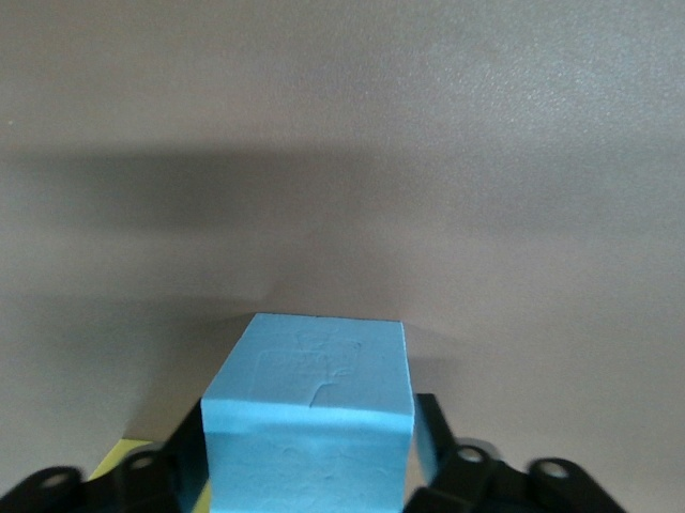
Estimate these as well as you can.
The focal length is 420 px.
Check whether the blue block at (311, 422) lies at a greater depth than point (147, 53).
Answer: No
Find the depth of point (380, 475).
Answer: About 11.9 centimeters
depth of point (622, 297)
Answer: About 16.0 centimeters
What's the camera depth reading for point (198, 220)?
Answer: About 16.1 centimeters
Does point (368, 415) lie farther from the camera than point (204, 207)?
Answer: No
